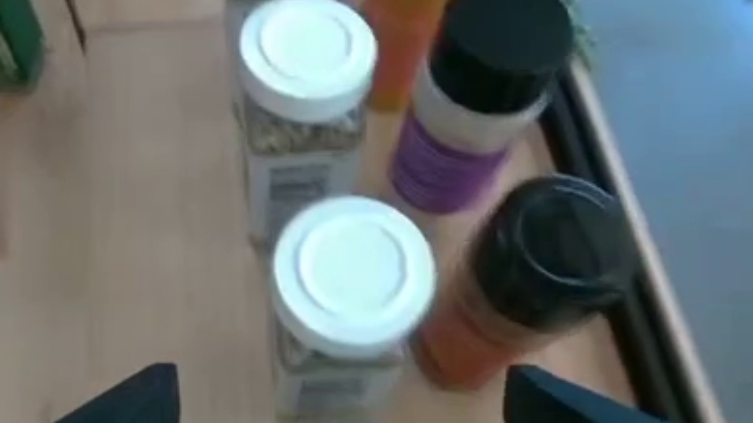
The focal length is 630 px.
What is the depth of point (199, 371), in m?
0.27
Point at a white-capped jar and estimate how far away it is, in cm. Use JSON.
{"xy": [354, 282], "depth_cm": 17.0}
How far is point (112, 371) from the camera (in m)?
0.27
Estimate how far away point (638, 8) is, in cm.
154.3
